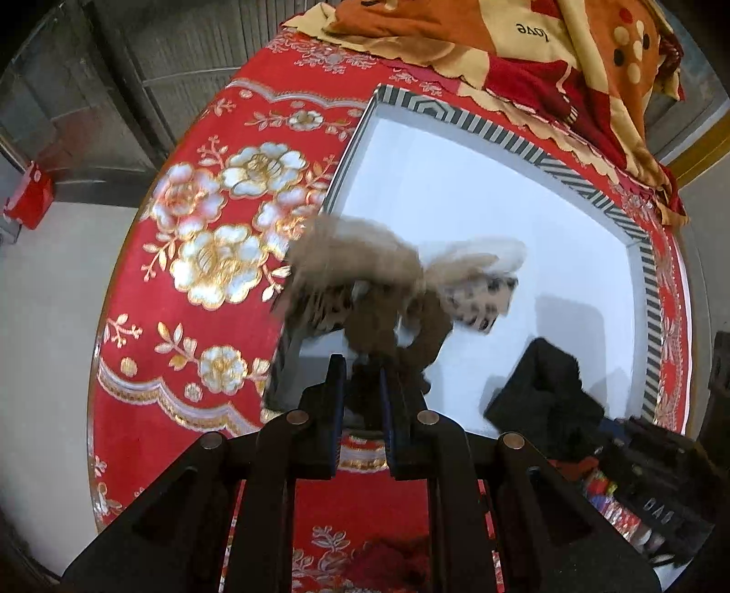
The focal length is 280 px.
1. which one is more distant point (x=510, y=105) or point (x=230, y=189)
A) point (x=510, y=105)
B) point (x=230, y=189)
A)
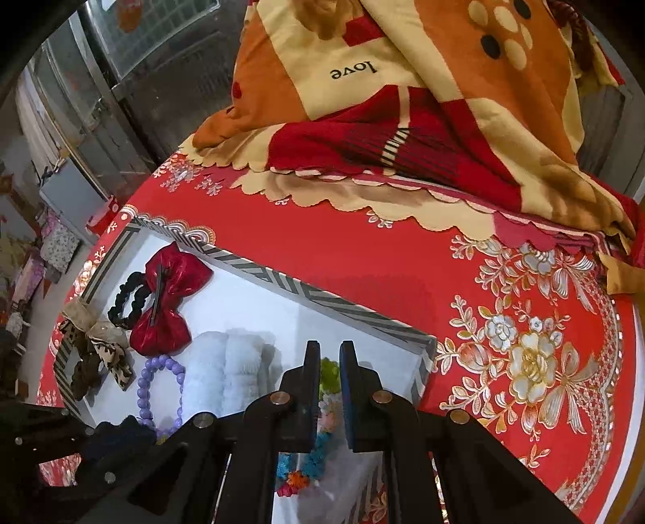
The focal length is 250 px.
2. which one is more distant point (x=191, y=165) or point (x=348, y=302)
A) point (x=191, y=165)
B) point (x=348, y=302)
A)
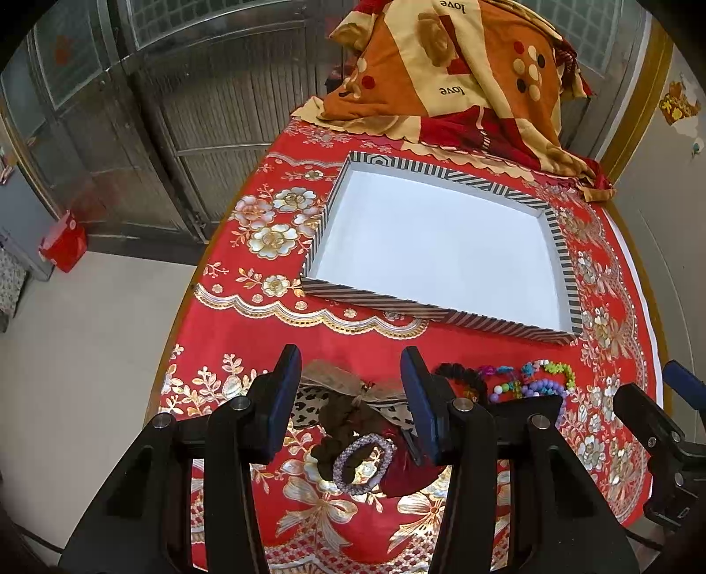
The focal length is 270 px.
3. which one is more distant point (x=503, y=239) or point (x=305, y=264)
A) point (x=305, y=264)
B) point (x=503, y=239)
B)
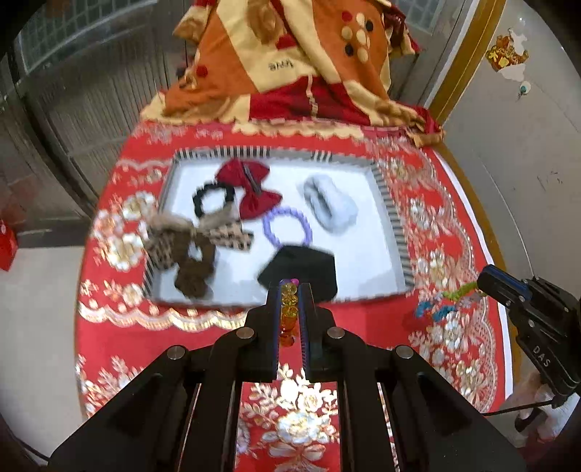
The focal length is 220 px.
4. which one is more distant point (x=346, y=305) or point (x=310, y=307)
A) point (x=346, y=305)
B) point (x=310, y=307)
A)
